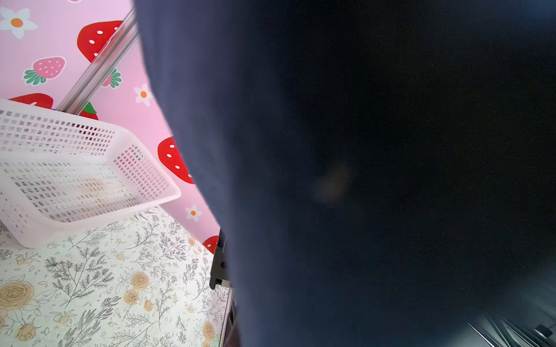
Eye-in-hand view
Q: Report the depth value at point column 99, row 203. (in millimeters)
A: 479 mm
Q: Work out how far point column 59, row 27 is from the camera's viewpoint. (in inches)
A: 17.6 in
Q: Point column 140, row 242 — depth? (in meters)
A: 0.499 m
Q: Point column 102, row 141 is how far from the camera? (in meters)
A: 0.543 m
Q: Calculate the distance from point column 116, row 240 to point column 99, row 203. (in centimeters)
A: 10.4 cm
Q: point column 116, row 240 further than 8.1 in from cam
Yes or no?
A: Yes
